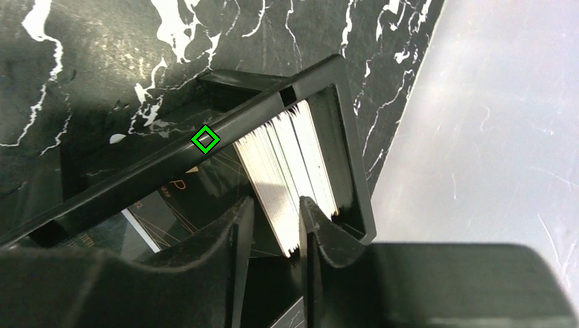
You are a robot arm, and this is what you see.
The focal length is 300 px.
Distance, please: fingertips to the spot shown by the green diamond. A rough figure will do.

6 cm

